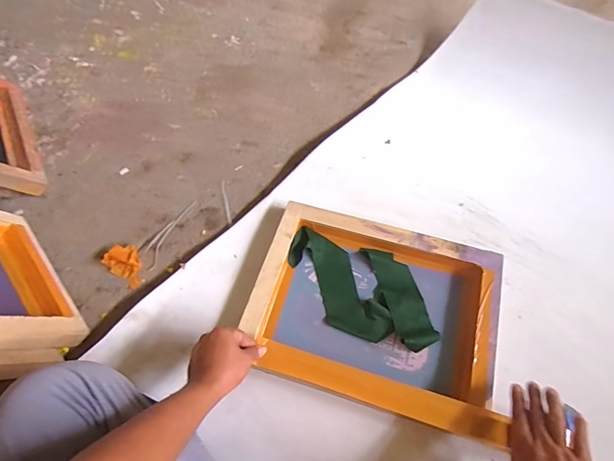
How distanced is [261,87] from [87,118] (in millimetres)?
425

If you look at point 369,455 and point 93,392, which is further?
point 369,455

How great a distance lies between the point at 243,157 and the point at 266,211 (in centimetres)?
16.2

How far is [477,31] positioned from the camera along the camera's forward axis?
95.8cm

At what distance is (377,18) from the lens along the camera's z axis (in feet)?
3.735

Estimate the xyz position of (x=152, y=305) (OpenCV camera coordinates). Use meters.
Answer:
(-0.275, 0.133, 0.695)

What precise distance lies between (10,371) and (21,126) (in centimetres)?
57.1

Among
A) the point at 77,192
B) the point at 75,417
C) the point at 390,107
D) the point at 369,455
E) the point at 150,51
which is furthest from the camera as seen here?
the point at 150,51

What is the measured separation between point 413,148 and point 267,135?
0.339 m

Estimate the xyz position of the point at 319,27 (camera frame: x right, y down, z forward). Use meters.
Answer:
(0.037, -0.578, 1.110)

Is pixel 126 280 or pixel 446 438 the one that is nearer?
pixel 446 438

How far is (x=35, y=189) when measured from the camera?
2.686ft

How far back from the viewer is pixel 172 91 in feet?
3.213

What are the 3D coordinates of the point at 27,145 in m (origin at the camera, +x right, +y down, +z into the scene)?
(-0.618, -0.189, 0.864)

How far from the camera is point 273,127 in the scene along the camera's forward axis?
928mm

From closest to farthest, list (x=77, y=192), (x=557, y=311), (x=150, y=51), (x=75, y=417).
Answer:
(x=75, y=417) → (x=557, y=311) → (x=77, y=192) → (x=150, y=51)

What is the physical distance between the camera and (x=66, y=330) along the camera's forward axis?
25.43 inches

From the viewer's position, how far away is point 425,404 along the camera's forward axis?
60.3cm

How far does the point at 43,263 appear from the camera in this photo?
713mm

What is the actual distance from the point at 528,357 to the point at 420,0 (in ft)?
3.437

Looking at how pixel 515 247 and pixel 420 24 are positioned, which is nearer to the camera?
pixel 515 247

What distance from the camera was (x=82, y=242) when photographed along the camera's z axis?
2.556 feet

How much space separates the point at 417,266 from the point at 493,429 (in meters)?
0.284
